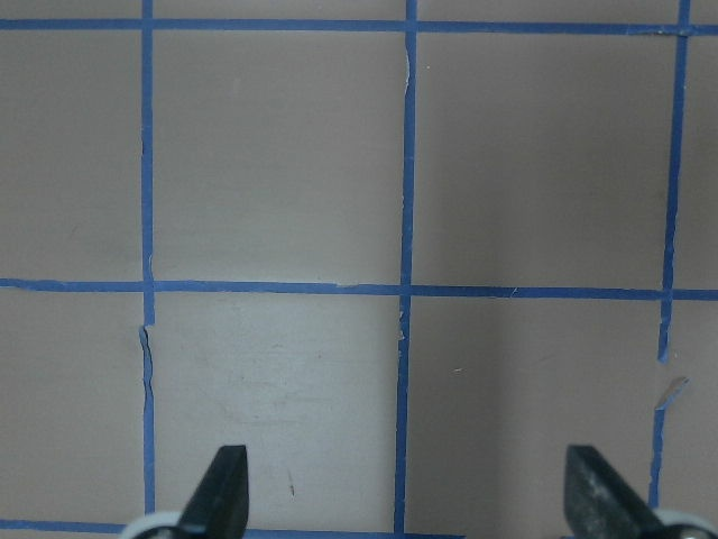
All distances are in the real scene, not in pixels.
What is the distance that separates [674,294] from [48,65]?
617mm

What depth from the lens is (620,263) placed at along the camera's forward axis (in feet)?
1.57

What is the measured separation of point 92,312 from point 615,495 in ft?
1.60

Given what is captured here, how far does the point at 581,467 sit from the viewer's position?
13.4 cm

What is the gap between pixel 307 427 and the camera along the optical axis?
0.49 meters

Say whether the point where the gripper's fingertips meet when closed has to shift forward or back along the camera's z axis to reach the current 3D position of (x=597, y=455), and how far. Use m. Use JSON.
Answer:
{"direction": "back", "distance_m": 0.023}

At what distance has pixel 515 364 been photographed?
1.601 ft

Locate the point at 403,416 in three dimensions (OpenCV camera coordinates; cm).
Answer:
(3.7, 14.0, 49.3)

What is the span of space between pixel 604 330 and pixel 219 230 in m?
0.37

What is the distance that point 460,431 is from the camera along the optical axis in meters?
0.49

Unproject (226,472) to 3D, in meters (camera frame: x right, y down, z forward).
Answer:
(-0.034, 0.051, 0.129)

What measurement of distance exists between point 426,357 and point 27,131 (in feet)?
1.40

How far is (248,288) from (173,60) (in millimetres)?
220

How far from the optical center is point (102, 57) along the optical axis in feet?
1.56

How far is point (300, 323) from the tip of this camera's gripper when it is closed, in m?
0.34

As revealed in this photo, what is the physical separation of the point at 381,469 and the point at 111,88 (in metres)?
0.44

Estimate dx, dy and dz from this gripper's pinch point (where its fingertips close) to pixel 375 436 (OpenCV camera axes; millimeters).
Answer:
(-1, 101, 334)

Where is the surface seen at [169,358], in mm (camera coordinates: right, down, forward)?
(-184, 86, 493)

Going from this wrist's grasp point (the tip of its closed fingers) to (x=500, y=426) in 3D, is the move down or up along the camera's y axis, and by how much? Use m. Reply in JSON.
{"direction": "down", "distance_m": 0.091}

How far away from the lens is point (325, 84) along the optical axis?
47.4 cm

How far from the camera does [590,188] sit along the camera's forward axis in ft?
1.56

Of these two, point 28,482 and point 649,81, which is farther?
point 28,482

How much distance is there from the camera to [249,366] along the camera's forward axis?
49.2 centimetres
